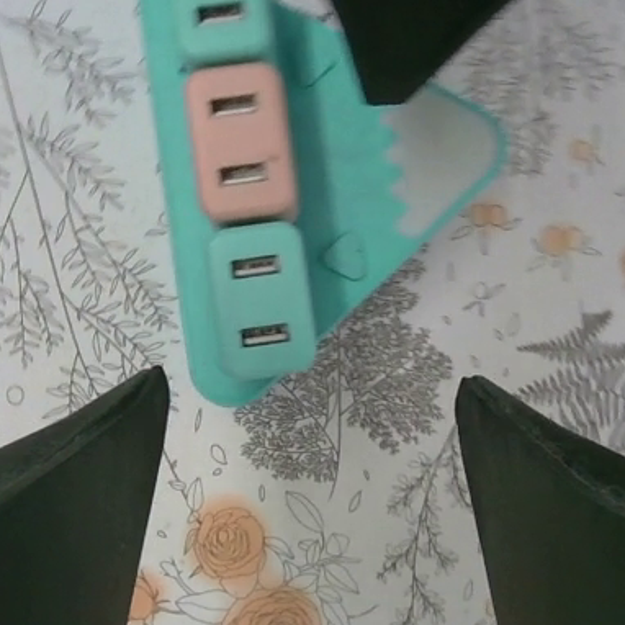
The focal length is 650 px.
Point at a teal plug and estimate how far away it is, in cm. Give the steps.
Position in the image: (257, 262)
Endpoints: (251, 224), (272, 376)
Size in pixels = sqrt((272 - 251)^2 + (376 - 224)^2) = 153 px
Real size: about 4.1 cm
Depth = focal length * real size / size in pixels = 650 * 4.1 / 153 = 17.4 cm
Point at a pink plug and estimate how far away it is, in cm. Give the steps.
Position in the image: (236, 102)
Endpoints: (232, 66), (251, 222)
Size in pixels = sqrt((251 - 232)^2 + (222 - 66)^2) = 157 px
Real size: about 4.1 cm
Depth = focal length * real size / size in pixels = 650 * 4.1 / 157 = 17.0 cm
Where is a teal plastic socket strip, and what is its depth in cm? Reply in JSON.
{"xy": [385, 175], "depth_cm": 21.8}
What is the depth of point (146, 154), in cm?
23.7
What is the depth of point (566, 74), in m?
0.281
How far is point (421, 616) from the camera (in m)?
0.259
